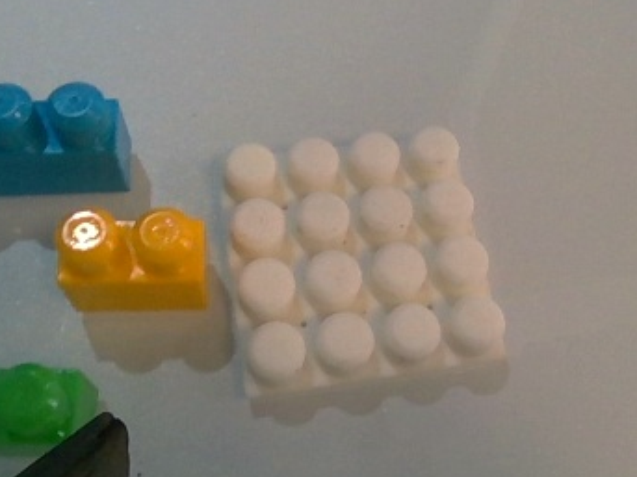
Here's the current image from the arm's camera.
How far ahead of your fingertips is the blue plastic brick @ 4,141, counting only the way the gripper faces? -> 24.3 cm
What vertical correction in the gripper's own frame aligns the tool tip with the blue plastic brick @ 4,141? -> 3.9 cm down
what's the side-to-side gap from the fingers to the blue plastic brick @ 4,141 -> 16.8 cm left
